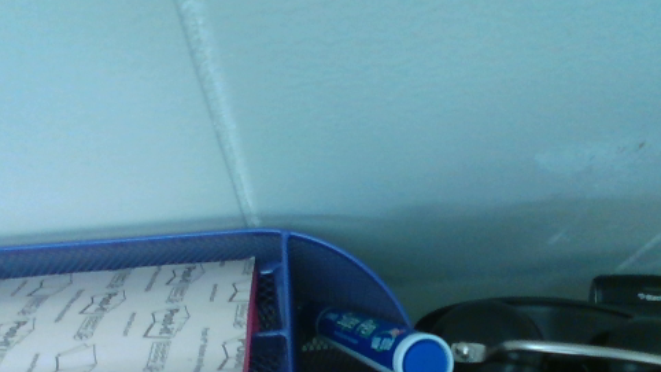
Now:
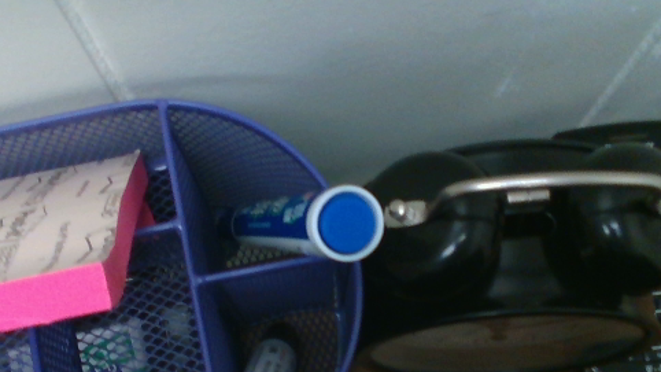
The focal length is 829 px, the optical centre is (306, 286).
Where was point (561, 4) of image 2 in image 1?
[614, 193]
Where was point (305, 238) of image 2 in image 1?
[389, 368]
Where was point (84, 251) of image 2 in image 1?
[222, 359]
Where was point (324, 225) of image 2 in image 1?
[407, 363]
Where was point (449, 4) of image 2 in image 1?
[522, 187]
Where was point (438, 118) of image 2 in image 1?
[498, 257]
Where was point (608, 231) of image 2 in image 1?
out of view
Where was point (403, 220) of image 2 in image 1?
[466, 358]
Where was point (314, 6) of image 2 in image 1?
[417, 181]
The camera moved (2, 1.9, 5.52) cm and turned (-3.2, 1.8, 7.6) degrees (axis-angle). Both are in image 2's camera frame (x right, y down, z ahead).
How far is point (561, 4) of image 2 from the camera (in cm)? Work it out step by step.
Same point in image 1: (614, 193)
Lens distortion: small
With the camera's turn undone = (614, 193) rotated by (3.2, -1.8, -7.6) degrees = (569, 109)
Parallax in y = 109 - 4 = 105 px
Pixels from centre = 109 - 286 = -177 px
Depth = (focal length * move down - pixels from centre * move ahead) / parallax = (829 * 1.9 - (-177) * 5.52) / 105 = (1575.1 - (-977.04)) / 105 = 2552.14 / 105 = 24.3 cm
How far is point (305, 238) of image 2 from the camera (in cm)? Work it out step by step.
Same point in image 1: (389, 368)
Lens distortion: small
With the camera's turn undone = (389, 368) rotated by (3.2, -1.8, -7.6) degrees = (370, 312)
Parallax in y = 312 - 238 = 74 px
Pixels from centre = 312 - 286 = 26 px
Depth = (focal length * move down - pixels from centre * move ahead) / parallax = (829 * 1.9 - 26 * 5.52) / 74 = (1575.1 - 143.52) / 74 = 1431.58 / 74 = 19.3 cm
